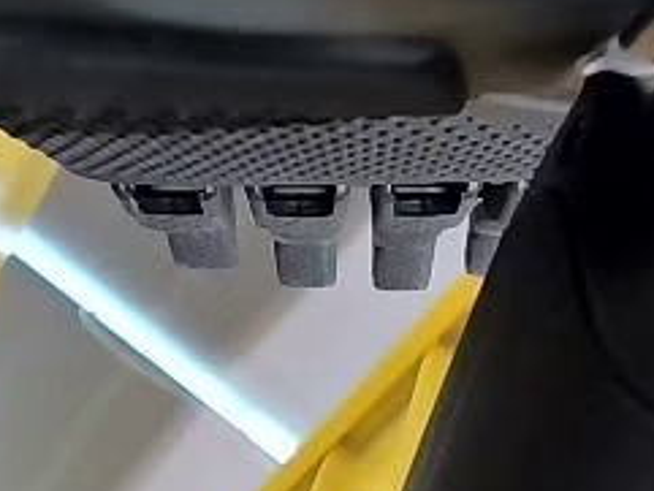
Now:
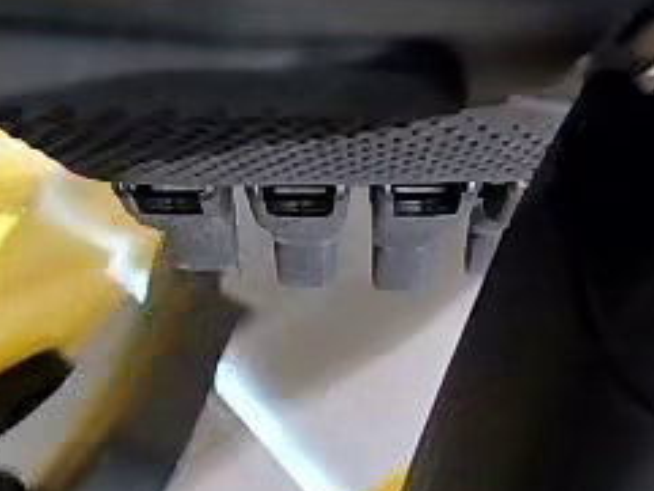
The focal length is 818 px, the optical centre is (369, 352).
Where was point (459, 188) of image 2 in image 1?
on the gripper
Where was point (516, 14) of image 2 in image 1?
on the gripper
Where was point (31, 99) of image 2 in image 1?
on the gripper
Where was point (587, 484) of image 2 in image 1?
on the gripper
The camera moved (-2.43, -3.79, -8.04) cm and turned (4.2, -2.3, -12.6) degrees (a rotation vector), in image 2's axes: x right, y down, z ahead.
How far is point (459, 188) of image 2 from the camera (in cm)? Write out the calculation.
Match in image 1: it moves with the camera, so can't triangulate
Depth by eye: about 11.4 cm
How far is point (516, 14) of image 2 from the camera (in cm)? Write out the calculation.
Match in image 1: it moves with the camera, so can't triangulate
Depth by eye: about 5.3 cm
